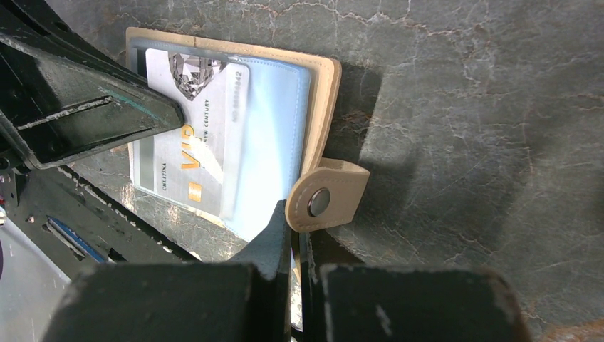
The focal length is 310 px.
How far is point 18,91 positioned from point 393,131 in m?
0.182

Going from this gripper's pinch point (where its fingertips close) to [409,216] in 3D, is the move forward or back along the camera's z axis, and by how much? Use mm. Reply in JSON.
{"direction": "back", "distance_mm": 21}

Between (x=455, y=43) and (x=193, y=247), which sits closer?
(x=455, y=43)

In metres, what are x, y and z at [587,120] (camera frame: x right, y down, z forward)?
(0.089, -0.016, 0.095)

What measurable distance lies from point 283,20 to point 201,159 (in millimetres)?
82

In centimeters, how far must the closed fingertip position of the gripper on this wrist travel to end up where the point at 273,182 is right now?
1.7

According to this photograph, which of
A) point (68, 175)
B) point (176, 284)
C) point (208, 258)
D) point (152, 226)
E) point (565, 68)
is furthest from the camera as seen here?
point (68, 175)

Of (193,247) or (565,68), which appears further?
(193,247)

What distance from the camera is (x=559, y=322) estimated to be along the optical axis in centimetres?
10.9

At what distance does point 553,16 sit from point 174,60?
157mm

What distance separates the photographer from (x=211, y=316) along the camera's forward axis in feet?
0.101

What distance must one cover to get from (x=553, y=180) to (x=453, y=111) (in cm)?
3.9

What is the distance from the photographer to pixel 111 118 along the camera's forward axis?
0.529 feet

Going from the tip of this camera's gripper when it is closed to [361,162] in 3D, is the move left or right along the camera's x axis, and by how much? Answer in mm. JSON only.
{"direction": "right", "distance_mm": 28}

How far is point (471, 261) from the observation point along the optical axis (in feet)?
0.393

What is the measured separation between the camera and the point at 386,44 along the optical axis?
0.394ft

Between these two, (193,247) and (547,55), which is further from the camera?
(193,247)

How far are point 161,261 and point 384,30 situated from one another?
213 mm

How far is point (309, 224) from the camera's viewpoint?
0.105 meters

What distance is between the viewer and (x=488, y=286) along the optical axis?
1.29 inches

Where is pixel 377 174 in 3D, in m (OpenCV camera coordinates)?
(0.033, 0.001, 0.132)

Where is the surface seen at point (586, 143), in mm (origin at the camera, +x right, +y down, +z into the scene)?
(90, -9, 96)

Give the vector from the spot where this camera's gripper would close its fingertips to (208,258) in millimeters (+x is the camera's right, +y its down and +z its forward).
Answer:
(-59, 40, 51)

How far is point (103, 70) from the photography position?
15.2 centimetres

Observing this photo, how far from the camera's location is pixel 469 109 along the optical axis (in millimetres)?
110

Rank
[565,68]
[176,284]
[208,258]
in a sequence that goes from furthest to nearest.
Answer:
[208,258] → [565,68] → [176,284]

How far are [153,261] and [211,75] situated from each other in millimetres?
160
